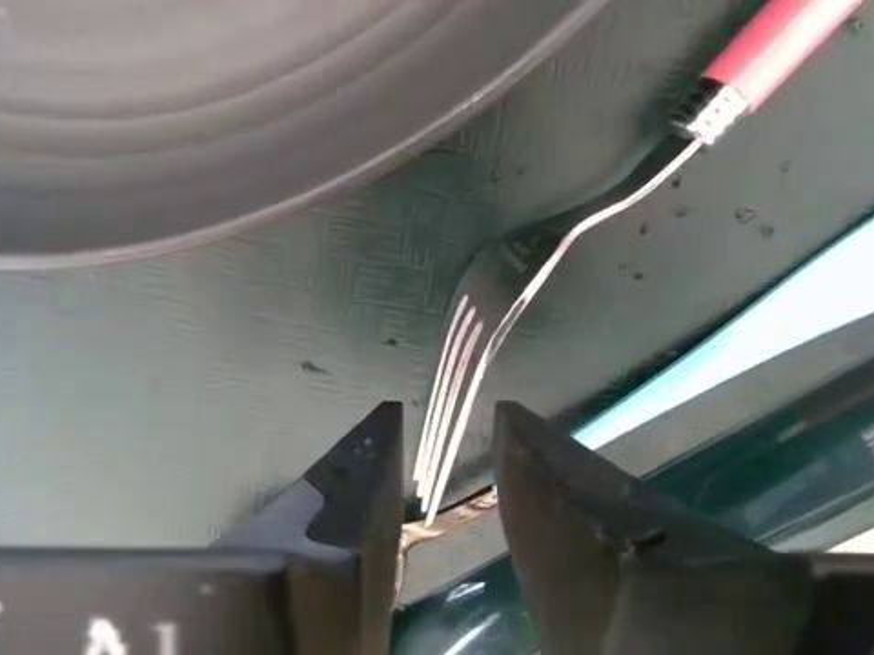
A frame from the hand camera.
Is a small rightward camera yaw a good way to centre the fork near x=789, y=28?
[A] yes
[B] no
Answer:
A
If the plate near x=53, y=133 is the target, which direction of camera turn would worsen the aim, right or left?
[A] left
[B] right
Answer:
B
After the wrist spins the camera 180 degrees about its viewing axis, where does the plate near x=53, y=133 appear, right or left?
[A] left
[B] right
Answer:
B
